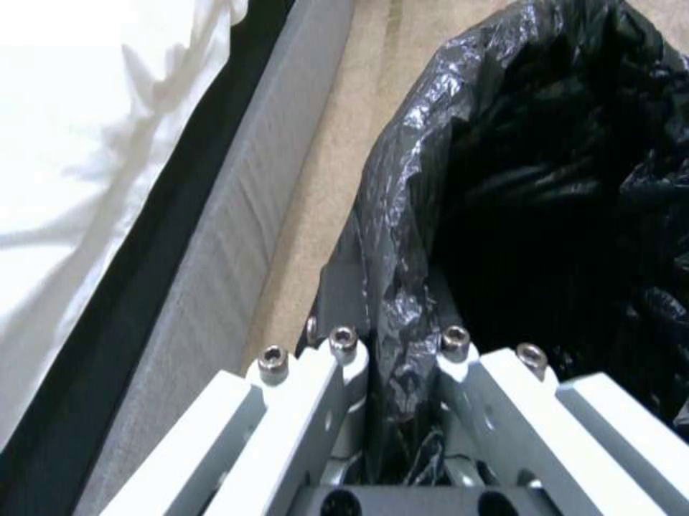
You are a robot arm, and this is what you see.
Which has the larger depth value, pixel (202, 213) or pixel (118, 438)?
pixel (202, 213)
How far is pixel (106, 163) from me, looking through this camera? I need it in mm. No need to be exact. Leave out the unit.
289
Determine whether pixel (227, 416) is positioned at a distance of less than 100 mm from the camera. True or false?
true
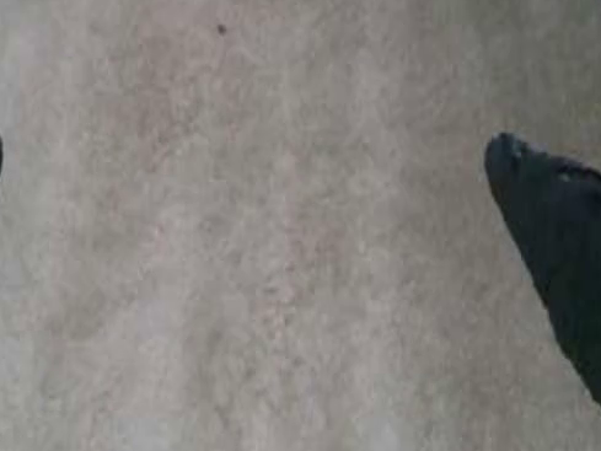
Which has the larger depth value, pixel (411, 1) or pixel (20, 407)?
pixel (411, 1)
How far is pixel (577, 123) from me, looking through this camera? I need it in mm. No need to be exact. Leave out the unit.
521
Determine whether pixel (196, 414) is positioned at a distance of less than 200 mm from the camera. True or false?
false
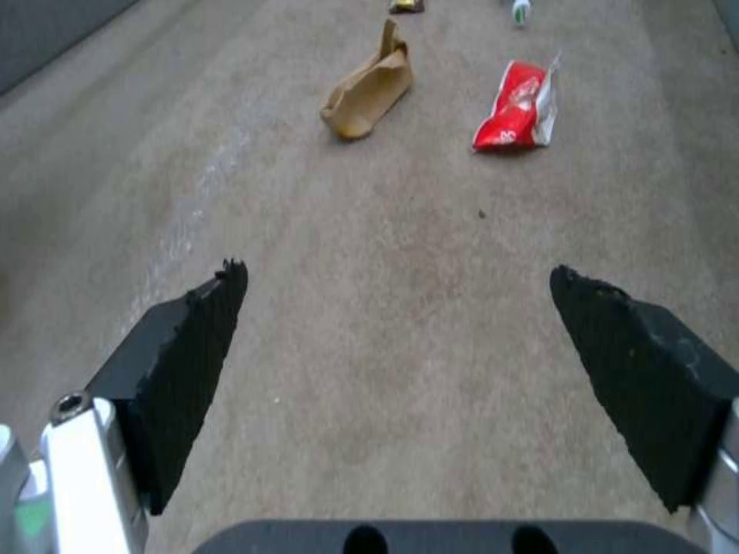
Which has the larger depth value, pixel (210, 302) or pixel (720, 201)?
pixel (720, 201)
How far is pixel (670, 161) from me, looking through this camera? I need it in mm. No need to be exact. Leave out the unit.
486
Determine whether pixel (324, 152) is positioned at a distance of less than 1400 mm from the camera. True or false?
true
